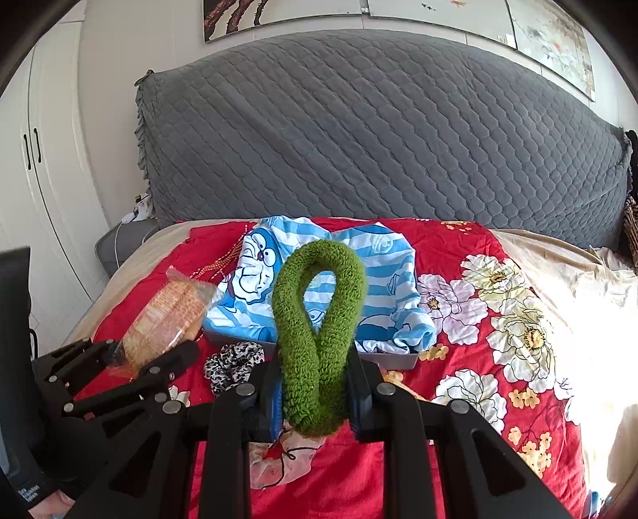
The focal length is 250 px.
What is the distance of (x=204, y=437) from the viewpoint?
6.2cm

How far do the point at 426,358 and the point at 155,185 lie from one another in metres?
0.952

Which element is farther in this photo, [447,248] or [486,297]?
[447,248]

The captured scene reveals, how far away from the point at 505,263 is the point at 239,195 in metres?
0.718

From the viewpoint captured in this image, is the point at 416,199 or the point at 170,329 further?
the point at 416,199

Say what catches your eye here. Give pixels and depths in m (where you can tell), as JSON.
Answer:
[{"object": "grey quilted headboard", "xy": [359, 132], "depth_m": 0.553}, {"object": "leopard scrunchie", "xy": [233, 363], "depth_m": 0.289}, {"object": "grey tray", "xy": [395, 359], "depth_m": 0.272}, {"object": "green fuzzy hair band", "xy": [319, 331]}]

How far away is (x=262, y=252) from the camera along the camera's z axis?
0.457m

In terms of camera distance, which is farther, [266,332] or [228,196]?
[228,196]

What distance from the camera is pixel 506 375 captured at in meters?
0.230

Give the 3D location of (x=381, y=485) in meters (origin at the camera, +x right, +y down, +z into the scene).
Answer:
(0.064, 0.207, 0.175)

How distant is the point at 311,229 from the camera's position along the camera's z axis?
447mm

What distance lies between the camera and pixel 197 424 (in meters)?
0.062

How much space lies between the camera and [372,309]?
368 millimetres

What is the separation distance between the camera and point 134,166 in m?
0.951

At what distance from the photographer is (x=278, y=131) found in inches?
22.75

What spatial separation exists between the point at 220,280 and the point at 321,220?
291mm

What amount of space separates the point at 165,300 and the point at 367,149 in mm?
603

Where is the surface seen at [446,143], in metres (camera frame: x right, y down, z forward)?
(0.348, -0.366, 0.521)
